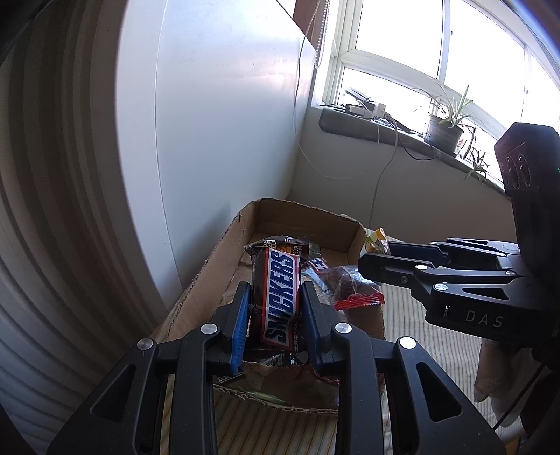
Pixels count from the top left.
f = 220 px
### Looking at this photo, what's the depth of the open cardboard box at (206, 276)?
8 in

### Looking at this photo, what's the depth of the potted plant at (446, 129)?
19 in

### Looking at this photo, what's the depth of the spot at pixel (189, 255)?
9 in

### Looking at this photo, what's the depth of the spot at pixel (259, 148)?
14 in

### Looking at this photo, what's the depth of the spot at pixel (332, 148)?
26 in

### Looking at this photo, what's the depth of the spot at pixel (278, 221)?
13 in

